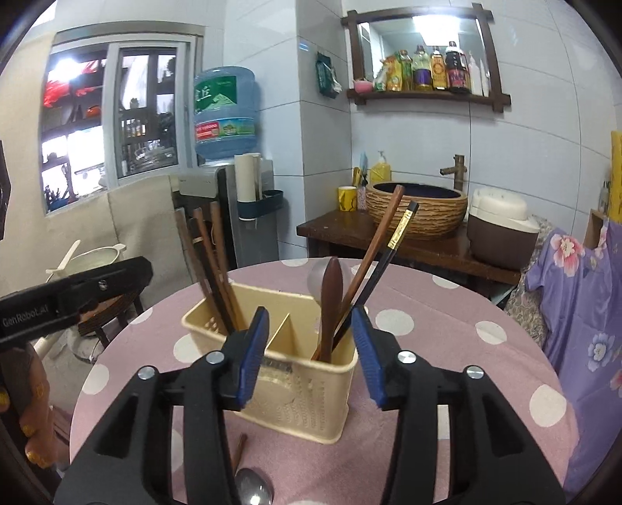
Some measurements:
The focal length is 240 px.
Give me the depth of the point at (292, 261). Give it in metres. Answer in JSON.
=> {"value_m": 0.618}
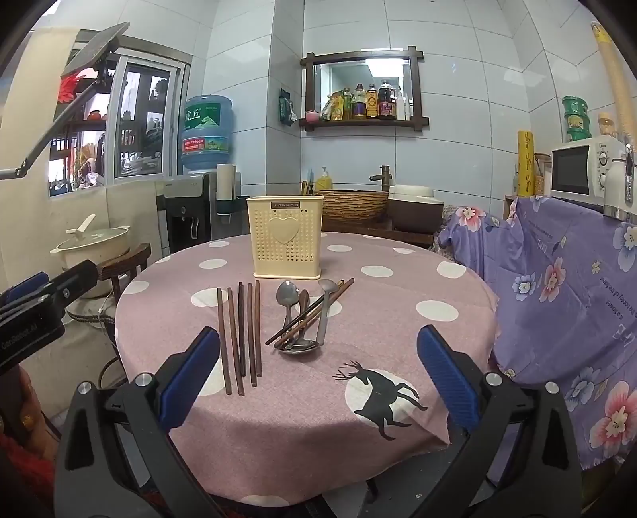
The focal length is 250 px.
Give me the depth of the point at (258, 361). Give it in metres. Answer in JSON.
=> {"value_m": 0.244}
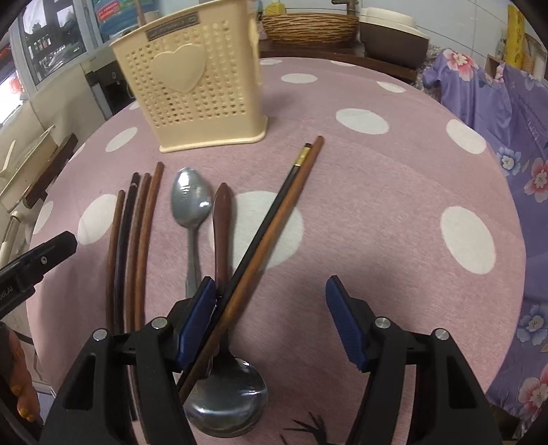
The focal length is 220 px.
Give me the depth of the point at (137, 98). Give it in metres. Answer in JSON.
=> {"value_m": 0.171}
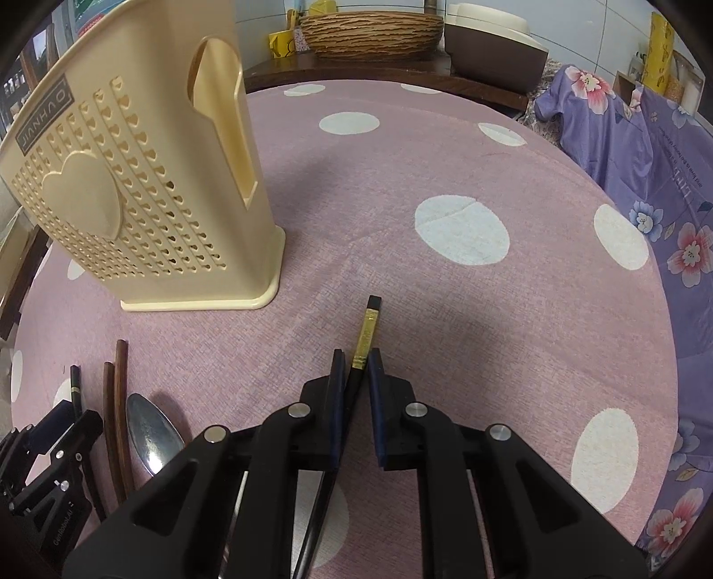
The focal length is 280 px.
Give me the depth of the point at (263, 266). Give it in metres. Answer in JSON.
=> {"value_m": 0.140}
